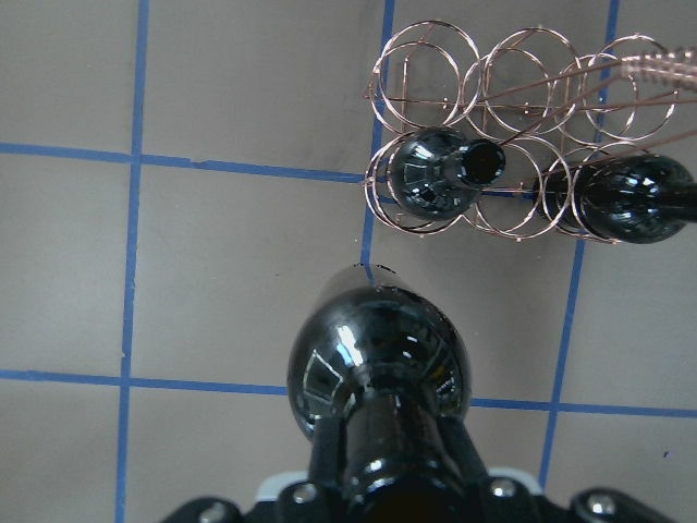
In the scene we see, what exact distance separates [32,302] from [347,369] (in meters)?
0.486

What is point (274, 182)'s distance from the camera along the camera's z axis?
0.526 meters

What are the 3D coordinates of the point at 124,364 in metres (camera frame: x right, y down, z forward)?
(-0.247, 0.114, 0.540)

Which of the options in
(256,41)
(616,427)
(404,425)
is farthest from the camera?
(616,427)

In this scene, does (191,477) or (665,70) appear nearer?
(665,70)

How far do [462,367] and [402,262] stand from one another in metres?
0.360

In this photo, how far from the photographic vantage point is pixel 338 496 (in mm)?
116

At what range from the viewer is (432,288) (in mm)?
554

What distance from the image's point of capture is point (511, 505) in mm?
106

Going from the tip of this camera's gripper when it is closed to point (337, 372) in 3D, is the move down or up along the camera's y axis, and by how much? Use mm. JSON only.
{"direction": "up", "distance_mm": 21}

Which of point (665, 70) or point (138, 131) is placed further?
point (138, 131)

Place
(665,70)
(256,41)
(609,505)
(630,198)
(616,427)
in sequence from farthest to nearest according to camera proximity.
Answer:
(616,427)
(256,41)
(630,198)
(665,70)
(609,505)

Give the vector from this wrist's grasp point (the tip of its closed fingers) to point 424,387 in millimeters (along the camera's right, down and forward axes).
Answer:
(12, -18, 5)

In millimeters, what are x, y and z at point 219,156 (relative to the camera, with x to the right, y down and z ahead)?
(-140, -105, 519)

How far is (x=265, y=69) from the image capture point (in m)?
0.511

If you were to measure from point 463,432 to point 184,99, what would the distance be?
0.467 metres

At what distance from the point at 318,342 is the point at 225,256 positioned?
370 mm

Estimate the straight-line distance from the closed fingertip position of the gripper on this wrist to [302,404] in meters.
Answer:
0.041

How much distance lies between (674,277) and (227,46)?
21.69 inches

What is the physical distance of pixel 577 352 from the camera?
0.576 metres

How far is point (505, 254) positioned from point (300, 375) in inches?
16.28

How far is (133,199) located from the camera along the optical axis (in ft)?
1.700

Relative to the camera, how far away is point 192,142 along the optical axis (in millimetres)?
515

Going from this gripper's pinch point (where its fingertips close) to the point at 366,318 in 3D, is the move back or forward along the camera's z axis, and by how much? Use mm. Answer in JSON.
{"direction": "forward", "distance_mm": 24}

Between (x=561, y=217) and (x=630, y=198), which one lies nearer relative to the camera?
(x=630, y=198)

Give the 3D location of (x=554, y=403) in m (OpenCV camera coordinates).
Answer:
(0.232, 0.169, 0.583)

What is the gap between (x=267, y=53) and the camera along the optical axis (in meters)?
0.509
